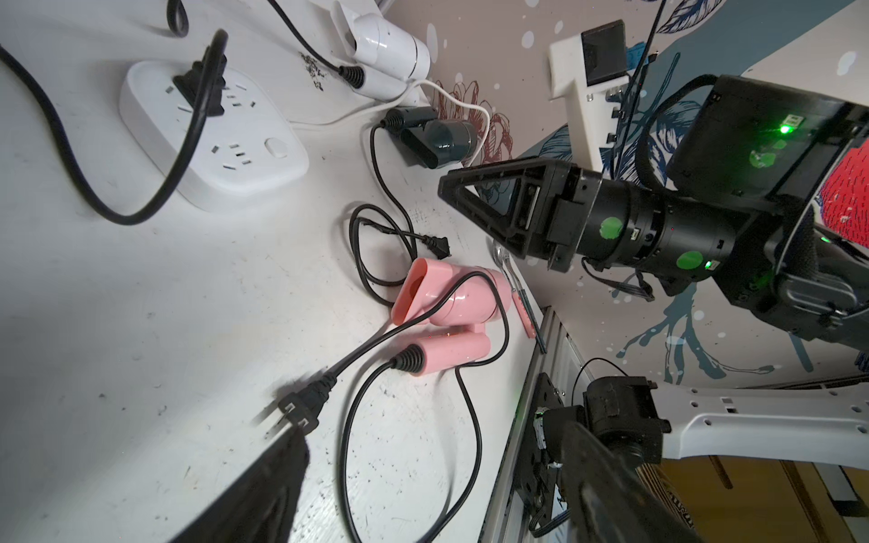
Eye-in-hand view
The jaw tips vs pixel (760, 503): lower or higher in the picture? higher
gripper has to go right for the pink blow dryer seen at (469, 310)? yes
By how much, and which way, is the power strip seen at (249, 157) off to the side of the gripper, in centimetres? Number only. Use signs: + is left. 13.3
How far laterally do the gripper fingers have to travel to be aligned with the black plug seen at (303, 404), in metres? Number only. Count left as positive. 0.084
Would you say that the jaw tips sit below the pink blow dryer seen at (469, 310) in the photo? yes
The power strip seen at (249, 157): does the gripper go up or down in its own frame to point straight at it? up
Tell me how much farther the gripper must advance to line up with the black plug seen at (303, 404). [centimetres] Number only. 7.7
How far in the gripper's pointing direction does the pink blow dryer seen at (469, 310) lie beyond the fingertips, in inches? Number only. 8.3
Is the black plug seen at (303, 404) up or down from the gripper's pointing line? down
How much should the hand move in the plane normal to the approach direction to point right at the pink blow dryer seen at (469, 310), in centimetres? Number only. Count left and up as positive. -3.9, -10.0
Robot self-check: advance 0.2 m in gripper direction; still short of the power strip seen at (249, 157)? no
